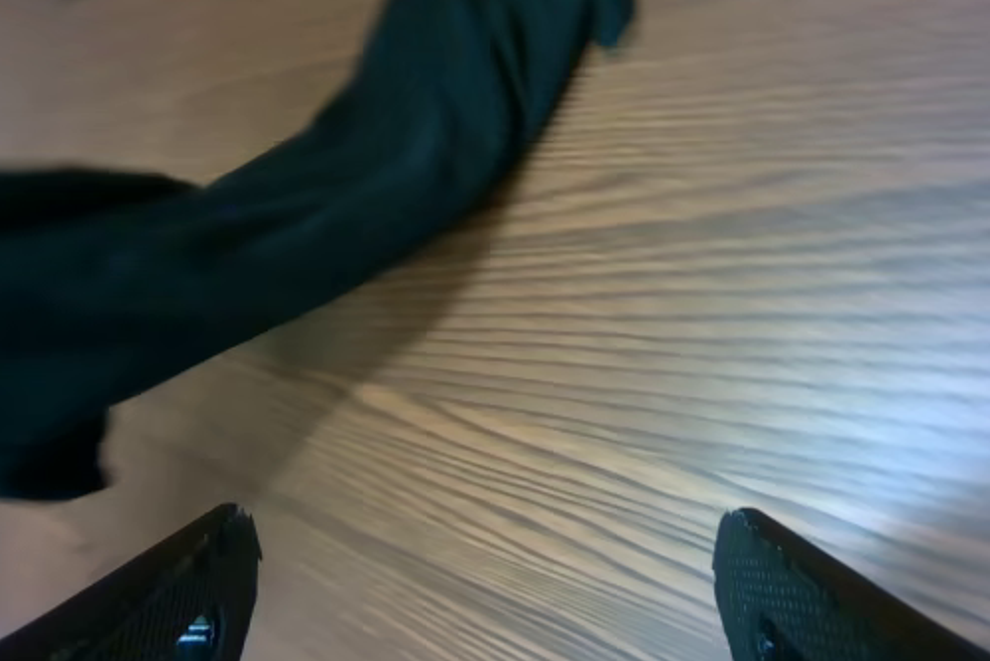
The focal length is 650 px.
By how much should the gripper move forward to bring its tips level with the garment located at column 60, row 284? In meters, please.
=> roughly 0.151 metres
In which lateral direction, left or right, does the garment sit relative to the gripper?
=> left
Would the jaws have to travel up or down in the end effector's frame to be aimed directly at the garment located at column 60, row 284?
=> down
